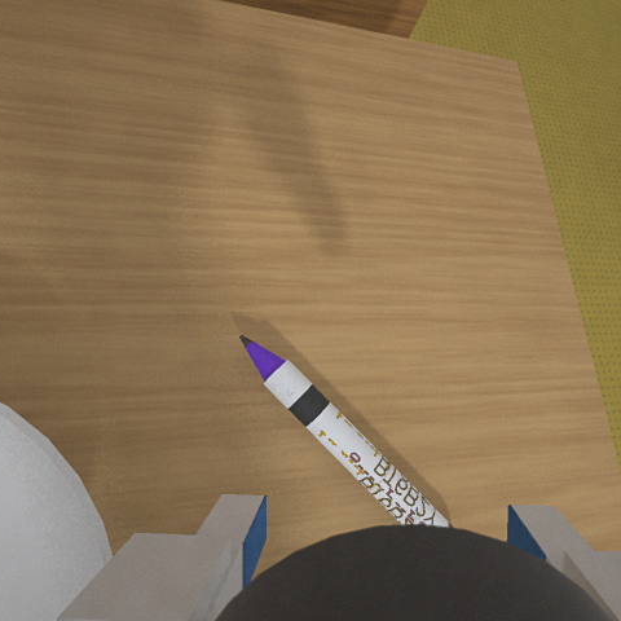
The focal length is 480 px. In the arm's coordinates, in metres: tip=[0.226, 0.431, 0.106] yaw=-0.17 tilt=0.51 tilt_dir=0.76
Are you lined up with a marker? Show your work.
Marker: pixel (343, 439)
Where the gripper would land: (327, 510)
Gap right in the picture ≈ 0.002 m
Gap up in the picture ≈ 0.030 m
Picture right, in the arm's axes = (cos(yaw), sin(yaw)) = (cos(-0.17), sin(-0.17)) = (0.986, -0.169)
Picture up, in the arm's axes = (-sin(yaw), cos(yaw)) = (0.169, 0.986)
Move = gap right · picture right + gap up · picture up = 0.002 · (0.986, -0.169) + 0.030 · (0.169, 0.986) = (0.007, 0.029) m
Target = tip + move = (0.226, 0.431) + (0.007, 0.029) = (0.233, 0.460) m
Length of the move = √(0.007² + 0.029²) = 0.030 m
Lined up (within 0.02 m)? 0.030 ≥ 0.02, so no
